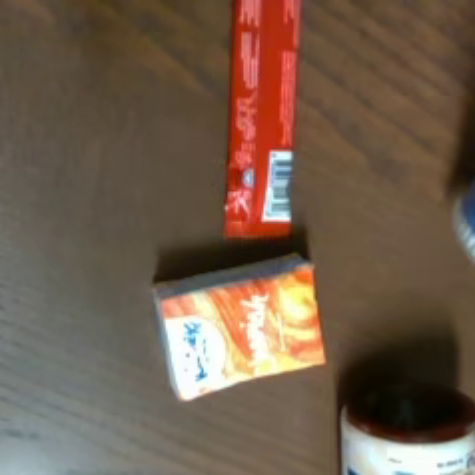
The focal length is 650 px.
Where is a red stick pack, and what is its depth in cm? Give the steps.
Location: (256, 66)
Edges: (232, 101), (294, 104)
Size in the image = √((294 - 232)² + (104 - 101)²) = 62 px
Physical size ≈ 2.8 cm
Depth = focal length × physical size / size in the image = 650 × 2.8 / 62 = 29.4 cm
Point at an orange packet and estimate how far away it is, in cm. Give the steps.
Location: (238, 316)
Edges: (165, 344), (317, 310)
Size in the image = √((317 - 165)² + (344 - 310)²) = 156 px
Physical size ≈ 7.2 cm
Depth = focal length × physical size / size in the image = 650 × 7.2 / 156 = 30.0 cm
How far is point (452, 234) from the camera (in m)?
0.334
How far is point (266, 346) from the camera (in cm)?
30.0
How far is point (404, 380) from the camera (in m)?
0.354
